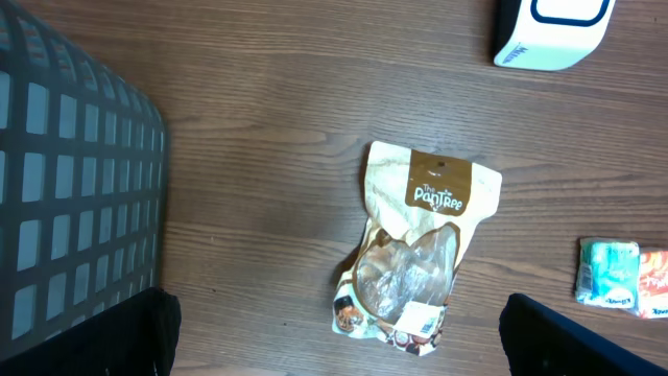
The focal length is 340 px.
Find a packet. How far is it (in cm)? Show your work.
Pixel: (432, 193)
Edge pixels: (393, 345), (439, 155)
Size in pixels = √((439 - 393)² + (345 - 155)²) = 195 px
Real size ≈ 21.3 cm
Depth = focal length × real size / size in pixels = 340 × 21.3 / 195 = 37.1 cm
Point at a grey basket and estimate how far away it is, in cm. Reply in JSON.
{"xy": [85, 135], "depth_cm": 22.4}
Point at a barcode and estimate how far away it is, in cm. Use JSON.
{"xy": [425, 330], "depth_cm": 37.2}
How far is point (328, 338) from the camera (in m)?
0.399
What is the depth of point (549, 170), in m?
0.398
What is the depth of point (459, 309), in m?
0.401
